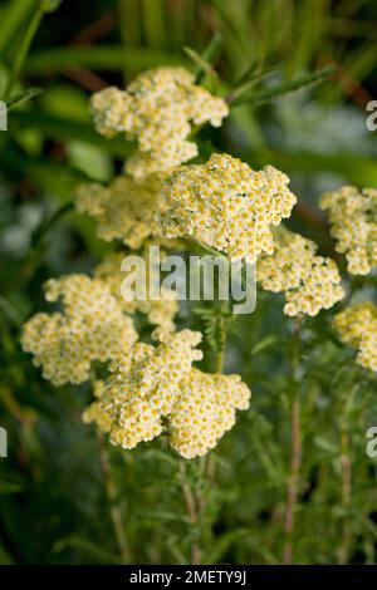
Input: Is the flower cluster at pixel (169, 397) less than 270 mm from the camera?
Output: Nope
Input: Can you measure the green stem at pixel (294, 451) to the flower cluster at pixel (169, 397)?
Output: 119 mm
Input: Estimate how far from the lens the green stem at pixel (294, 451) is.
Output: 605 mm
